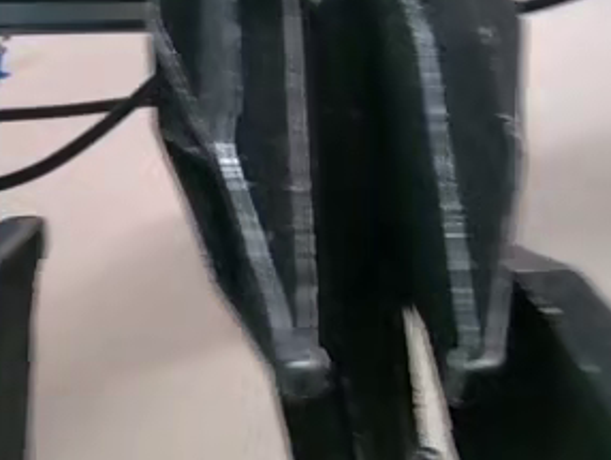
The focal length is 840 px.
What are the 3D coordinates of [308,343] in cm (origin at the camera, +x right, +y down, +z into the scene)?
(0.0, 0.9, 6.8)

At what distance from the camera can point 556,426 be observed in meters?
0.08

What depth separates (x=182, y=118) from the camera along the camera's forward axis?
81mm

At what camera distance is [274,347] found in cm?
6.9

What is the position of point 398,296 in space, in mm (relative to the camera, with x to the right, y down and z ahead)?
(9, 7, 90)

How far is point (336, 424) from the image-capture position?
0.09 metres

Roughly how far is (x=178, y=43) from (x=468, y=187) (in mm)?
32

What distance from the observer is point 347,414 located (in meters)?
0.09

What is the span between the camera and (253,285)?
0.07 m

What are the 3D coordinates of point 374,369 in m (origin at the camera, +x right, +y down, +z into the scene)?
(0.007, 0.014, 0.089)

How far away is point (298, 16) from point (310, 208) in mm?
24

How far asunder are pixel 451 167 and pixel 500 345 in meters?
0.02

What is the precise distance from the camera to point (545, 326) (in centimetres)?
7.5

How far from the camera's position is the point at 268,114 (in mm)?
78

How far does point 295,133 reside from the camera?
7.7 cm
